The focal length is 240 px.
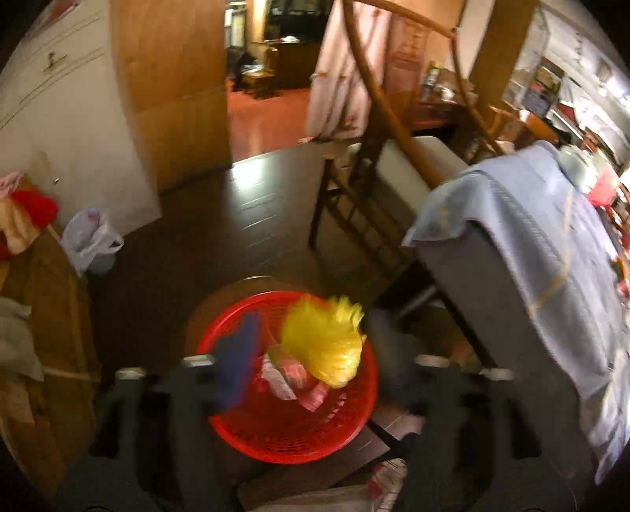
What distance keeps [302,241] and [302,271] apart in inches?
6.09

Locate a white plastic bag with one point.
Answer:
(89, 240)

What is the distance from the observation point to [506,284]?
155 millimetres

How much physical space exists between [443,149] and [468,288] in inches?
29.83

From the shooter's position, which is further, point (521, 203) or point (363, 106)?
point (363, 106)

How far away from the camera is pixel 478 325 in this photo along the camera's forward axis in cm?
19.9

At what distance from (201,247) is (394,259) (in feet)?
2.605

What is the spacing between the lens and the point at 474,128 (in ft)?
2.264

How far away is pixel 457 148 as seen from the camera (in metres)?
0.802

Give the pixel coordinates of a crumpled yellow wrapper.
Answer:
[327,347]

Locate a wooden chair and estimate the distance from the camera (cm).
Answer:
(394,130), 43.0 cm

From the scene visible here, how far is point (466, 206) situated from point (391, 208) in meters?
0.440

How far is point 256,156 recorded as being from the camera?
147.1 cm

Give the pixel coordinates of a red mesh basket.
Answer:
(276, 429)

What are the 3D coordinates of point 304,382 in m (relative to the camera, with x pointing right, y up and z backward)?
(-0.013, -0.161, -0.269)

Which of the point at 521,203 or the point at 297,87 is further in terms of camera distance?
the point at 297,87

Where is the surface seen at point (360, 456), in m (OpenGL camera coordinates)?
(0.148, -0.666, -0.575)

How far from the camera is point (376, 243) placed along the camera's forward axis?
695 millimetres

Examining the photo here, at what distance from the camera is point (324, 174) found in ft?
2.407

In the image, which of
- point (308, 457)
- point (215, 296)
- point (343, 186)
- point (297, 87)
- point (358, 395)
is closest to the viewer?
point (308, 457)

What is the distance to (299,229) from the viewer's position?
43.27 inches
